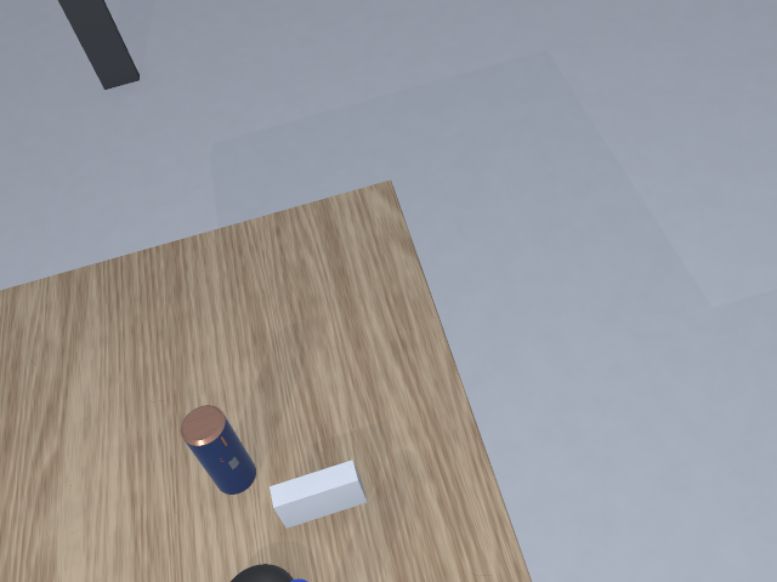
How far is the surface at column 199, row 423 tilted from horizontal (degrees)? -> 0°
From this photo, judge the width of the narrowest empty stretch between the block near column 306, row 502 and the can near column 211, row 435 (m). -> 0.05 m
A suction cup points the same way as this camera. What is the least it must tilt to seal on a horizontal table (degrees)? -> 41°
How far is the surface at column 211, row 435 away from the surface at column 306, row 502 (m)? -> 0.14 m
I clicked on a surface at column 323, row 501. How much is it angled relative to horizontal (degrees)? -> 90°
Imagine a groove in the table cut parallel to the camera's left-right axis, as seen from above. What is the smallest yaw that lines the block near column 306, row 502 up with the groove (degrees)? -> 15°
